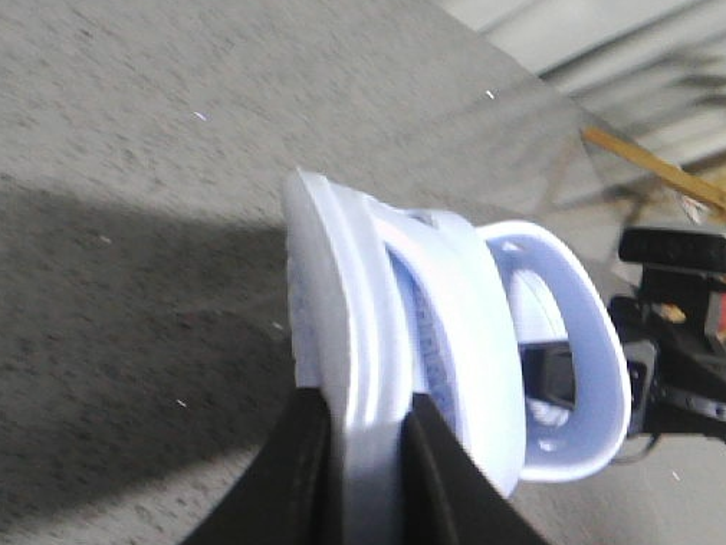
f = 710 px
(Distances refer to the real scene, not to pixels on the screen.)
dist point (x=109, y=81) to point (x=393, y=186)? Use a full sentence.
Point (x=109, y=81) and point (x=393, y=186) sit about 21.6 cm from each other.

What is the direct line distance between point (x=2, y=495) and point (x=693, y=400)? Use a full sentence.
Between point (x=2, y=495) and point (x=693, y=400), the distance is 29.5 cm.

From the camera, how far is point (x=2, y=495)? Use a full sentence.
From where the picture was taken, point (x=2, y=495) is about 21.2 cm away.

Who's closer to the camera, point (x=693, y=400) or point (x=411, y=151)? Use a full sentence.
Between point (x=693, y=400) and point (x=411, y=151), the one more in the foreground is point (x=693, y=400).

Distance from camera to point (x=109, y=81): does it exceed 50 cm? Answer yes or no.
No.

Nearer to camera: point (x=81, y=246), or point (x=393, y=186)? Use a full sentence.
Looking at point (x=81, y=246) and point (x=393, y=186), what sits nearer the lens is point (x=81, y=246).

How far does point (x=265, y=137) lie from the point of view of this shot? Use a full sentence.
Point (x=265, y=137) lies at roughly 36.4 cm from the camera.

